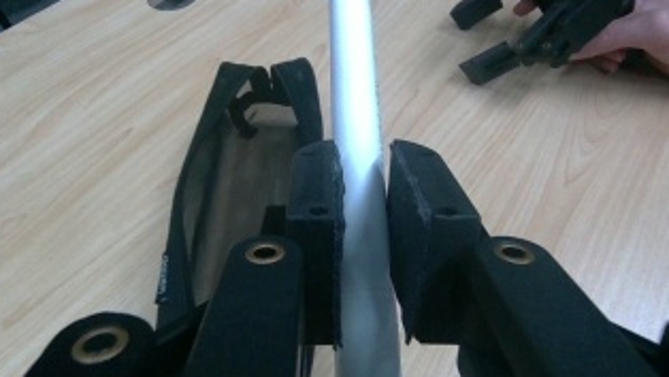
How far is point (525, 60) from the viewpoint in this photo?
341 mm

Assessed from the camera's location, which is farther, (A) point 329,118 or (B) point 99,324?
(A) point 329,118

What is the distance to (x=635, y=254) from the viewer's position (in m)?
0.295

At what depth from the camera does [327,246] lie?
0.257 ft

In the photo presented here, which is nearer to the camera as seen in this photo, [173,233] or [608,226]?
[173,233]

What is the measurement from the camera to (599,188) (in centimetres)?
32.3

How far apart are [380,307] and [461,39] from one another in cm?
37.0

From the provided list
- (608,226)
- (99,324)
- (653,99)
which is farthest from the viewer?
(653,99)

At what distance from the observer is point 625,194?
1.051 ft

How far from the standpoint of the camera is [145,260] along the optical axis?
11.19 inches

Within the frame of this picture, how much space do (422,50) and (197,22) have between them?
209 millimetres

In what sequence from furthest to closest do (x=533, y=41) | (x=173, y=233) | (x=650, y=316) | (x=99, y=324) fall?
(x=533, y=41) > (x=650, y=316) > (x=173, y=233) > (x=99, y=324)

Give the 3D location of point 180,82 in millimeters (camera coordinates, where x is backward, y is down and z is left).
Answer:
(-374, -88, 128)

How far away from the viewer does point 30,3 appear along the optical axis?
4.735 feet

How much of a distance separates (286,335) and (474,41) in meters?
0.403

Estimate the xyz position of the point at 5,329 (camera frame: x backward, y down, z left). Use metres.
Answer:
(-0.259, 0.080, 0.187)

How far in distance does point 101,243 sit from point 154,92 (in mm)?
136

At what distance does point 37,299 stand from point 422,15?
0.381 m

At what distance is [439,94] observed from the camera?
371 millimetres

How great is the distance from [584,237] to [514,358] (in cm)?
27.7

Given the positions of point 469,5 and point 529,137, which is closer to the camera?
point 529,137

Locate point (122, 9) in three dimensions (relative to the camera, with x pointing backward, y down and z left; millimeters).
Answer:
(-428, -172, 204)

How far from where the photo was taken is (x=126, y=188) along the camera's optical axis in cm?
31.4
